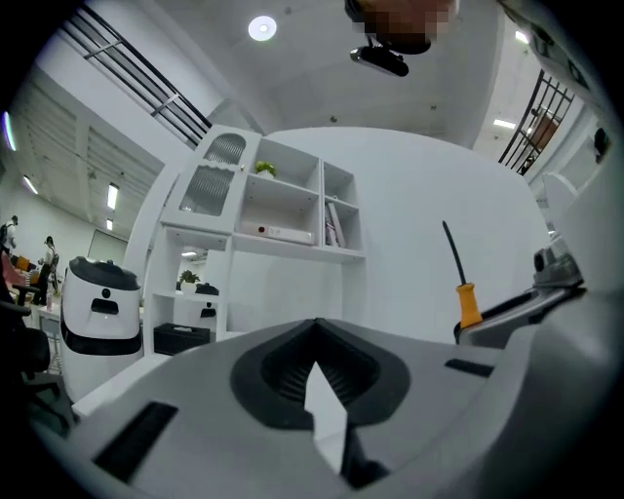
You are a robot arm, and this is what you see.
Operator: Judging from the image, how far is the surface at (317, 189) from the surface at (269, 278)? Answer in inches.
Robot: Approx. 33.9 in
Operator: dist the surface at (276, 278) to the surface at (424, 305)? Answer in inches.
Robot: Approx. 44.6 in
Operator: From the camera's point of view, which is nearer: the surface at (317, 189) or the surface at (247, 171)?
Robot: The surface at (247, 171)
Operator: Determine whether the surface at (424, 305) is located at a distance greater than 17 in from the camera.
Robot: Yes
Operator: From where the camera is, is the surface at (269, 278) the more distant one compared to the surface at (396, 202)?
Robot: Yes
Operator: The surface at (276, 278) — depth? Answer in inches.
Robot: Approx. 49.0 in
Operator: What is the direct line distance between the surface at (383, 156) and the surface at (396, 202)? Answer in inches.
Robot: Approx. 21.9 in
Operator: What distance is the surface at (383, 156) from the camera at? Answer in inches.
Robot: Approx. 46.6 in
